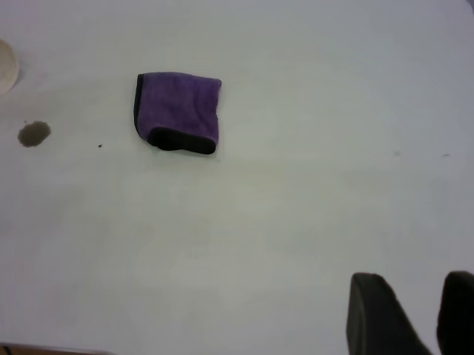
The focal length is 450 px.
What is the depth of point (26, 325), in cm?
45.6
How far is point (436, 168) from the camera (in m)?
0.548
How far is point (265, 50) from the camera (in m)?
0.649
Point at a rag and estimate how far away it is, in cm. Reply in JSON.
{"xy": [178, 110], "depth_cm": 58.7}
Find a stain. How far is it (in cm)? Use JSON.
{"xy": [34, 134], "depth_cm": 57.6}
